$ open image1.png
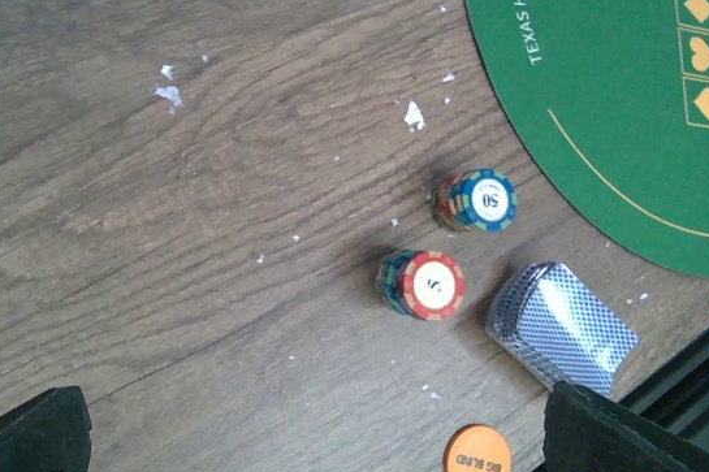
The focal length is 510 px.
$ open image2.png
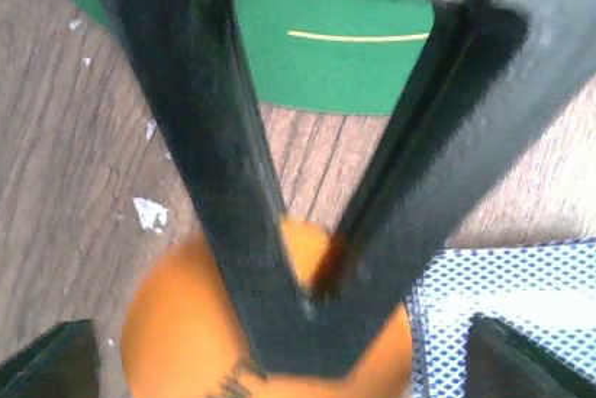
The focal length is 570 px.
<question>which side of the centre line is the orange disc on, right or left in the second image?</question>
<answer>left</answer>
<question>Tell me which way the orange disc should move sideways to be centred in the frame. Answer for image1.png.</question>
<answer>left</answer>
